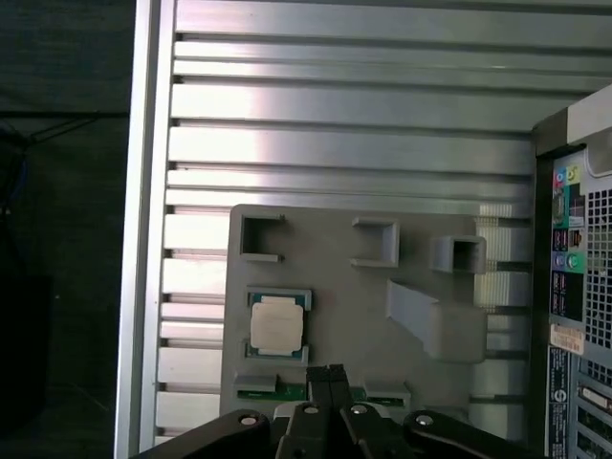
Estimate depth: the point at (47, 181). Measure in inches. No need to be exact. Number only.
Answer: 47
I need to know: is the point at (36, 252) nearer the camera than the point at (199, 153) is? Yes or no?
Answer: no
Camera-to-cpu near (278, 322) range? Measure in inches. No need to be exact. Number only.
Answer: 12
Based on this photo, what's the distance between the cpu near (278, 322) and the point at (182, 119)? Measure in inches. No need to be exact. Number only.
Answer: 8
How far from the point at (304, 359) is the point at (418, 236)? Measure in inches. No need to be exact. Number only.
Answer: 6
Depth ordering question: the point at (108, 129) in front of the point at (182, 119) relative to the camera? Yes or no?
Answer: no
